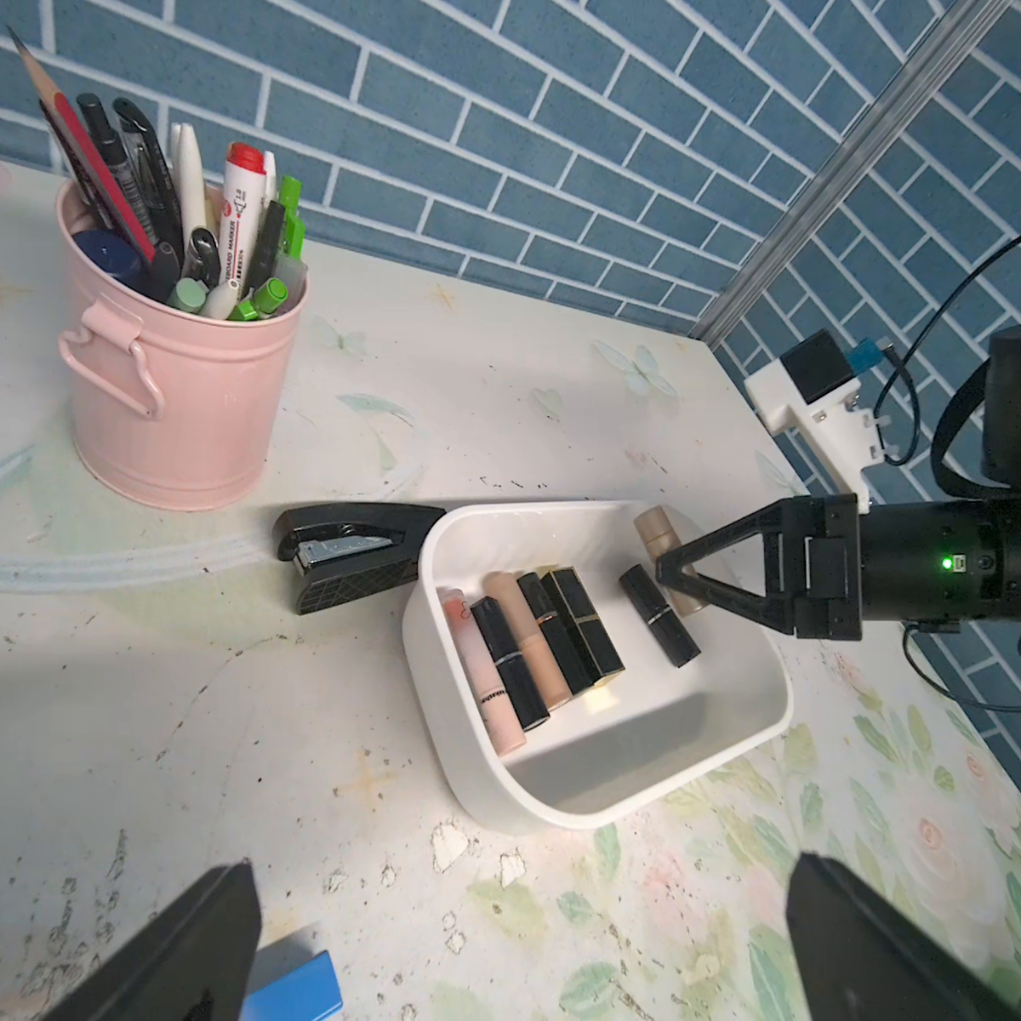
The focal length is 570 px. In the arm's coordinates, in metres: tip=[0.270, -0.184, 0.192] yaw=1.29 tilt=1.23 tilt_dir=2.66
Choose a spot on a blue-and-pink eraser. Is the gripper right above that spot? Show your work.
Blue-and-pink eraser: pixel (290, 985)
Going straight down, the gripper lands at: (289, 979)
Gap right in the image ≈ 0.001 m
Gap up in the image ≈ -0.002 m
Image right, in the arm's axes = (cos(yaw), sin(yaw)) = (cos(1.29), sin(1.29)) = (0.277, 0.961)
Image up, in the arm's axes = (-sin(yaw), cos(yaw)) = (-0.961, 0.277)
Move = gap right × image right + gap up × image up = 0.001 × (0.277, 0.961) + (-0.002) × (-0.961, 0.277) = (0.002, 0.000) m
Target = tip + move = (0.270, -0.184) + (0.002, 0.000) = (0.272, -0.184) m
Length of the move = √(0.002² + 0.000²) = 0.002 m
Lined up (within 0.02 m)? 0.002 < 0.02, so yes
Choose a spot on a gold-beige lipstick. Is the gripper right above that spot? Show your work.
Gold-beige lipstick: pixel (657, 531)
Going straight down, the gripper lands at: (289, 979)
Gap right in the image ≈ 0.155 m
Gap up in the image ≈ 0.217 m
Image right, in the arm's axes = (cos(yaw), sin(yaw)) = (cos(1.29), sin(1.29)) = (0.277, 0.961)
Image up, in the arm's axes = (-sin(yaw), cos(yaw)) = (-0.961, 0.277)
Move = gap right × image right + gap up × image up = 0.155 × (0.277, 0.961) + 0.217 × (-0.961, 0.277) = (-0.166, 0.209) m
Target = tip + move = (0.270, -0.184) + (-0.166, 0.209) = (0.104, 0.025) m
Length of the move = √((-0.166)² + 0.209²) = 0.267 m
Lined up (within 0.02 m)? 0.267 ≥ 0.02, so no
